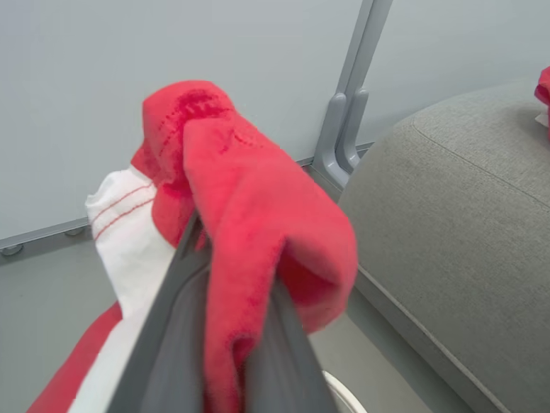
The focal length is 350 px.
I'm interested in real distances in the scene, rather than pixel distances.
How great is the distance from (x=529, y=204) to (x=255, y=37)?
1.337ft

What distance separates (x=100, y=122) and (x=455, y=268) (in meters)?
0.489

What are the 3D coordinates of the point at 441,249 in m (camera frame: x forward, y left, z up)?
(0.440, -0.189, -0.049)

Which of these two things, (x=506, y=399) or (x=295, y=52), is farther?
(x=295, y=52)

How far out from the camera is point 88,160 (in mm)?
489

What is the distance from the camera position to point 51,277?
0.539 meters

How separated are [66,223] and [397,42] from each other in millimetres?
725

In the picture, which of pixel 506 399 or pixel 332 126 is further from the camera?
pixel 332 126

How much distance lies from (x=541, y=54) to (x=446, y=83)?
0.443 metres

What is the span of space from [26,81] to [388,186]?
0.476 meters

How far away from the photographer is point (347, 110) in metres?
0.780

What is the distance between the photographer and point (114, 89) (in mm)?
445

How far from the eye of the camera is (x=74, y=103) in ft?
1.388

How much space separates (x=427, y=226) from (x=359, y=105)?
41.2 centimetres

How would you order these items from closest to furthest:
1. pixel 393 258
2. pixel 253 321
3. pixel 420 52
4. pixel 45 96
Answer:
pixel 253 321
pixel 45 96
pixel 393 258
pixel 420 52

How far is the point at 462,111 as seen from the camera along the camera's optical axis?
1.595 feet

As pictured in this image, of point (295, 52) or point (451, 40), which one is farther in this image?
point (451, 40)

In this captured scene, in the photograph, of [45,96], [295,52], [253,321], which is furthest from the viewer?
[295,52]

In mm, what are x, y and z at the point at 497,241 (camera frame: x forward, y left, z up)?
(398, -226, -35)

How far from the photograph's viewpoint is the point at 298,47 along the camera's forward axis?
1.954 ft

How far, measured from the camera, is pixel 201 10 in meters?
0.452

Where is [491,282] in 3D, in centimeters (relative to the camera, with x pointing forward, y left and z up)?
(40.7, -22.4, -7.9)

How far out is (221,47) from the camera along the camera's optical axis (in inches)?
19.93
